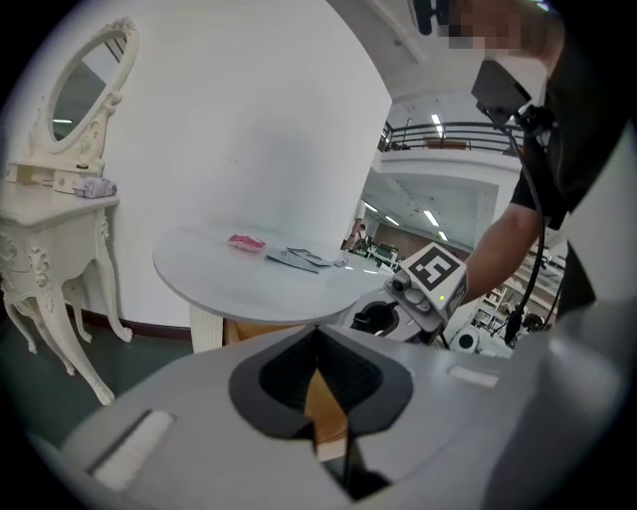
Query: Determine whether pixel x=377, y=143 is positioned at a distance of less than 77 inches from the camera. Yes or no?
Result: yes
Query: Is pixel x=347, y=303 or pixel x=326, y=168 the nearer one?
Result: pixel x=347, y=303
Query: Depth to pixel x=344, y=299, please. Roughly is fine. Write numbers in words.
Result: twelve inches
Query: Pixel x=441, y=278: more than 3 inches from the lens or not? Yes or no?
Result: yes
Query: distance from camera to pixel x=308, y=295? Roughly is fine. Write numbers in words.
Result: eleven inches
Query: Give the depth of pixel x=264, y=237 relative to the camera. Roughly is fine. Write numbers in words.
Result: twenty-two inches
